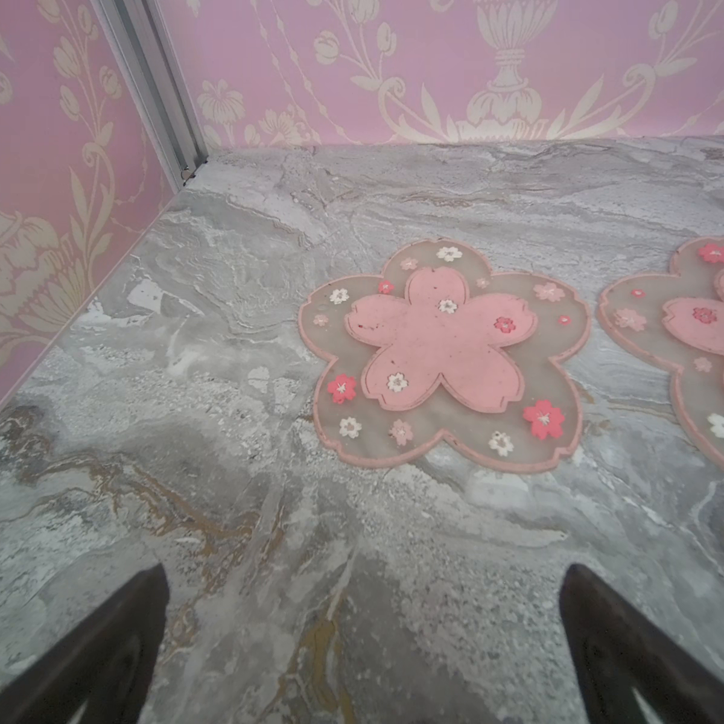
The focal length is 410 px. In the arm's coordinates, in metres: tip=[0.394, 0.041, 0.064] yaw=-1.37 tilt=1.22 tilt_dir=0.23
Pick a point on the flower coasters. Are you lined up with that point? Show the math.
Flower coasters: pixel (443, 355)
Going straight down, the gripper lands at: (371, 641)
Gap right in the image: about 0.039 m
Gap up in the image: about 0.112 m
Image right, in the arm's axes = (cos(yaw), sin(yaw)) = (cos(-1.37), sin(-1.37)) = (0.199, -0.980)
Image up, in the arm's axes = (-sin(yaw), cos(yaw)) = (0.980, 0.199)
Move = gap right * image right + gap up * image up = 0.039 * (0.199, -0.980) + 0.112 * (0.980, 0.199) = (0.118, -0.016) m
Goal = tip + move = (0.394, 0.041) + (0.118, -0.016) = (0.512, 0.025) m
Distance to move = sqrt(0.118^2 + (-0.016)^2) = 0.119 m
Lined up (within 0.02 m)? 0.119 >= 0.02, so no
